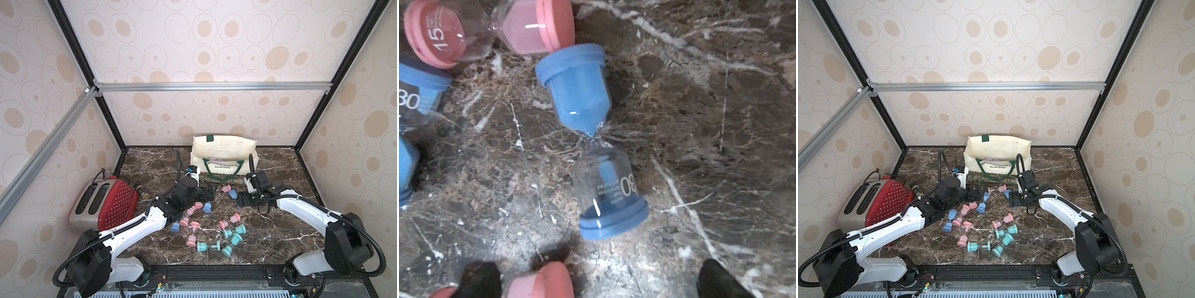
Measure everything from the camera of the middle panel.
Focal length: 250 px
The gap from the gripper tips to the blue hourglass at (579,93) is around 8.7 centimetres.
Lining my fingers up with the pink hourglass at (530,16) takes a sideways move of 4.1 centimetres to the left.
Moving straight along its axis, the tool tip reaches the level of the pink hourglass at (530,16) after 9.3 centimetres.
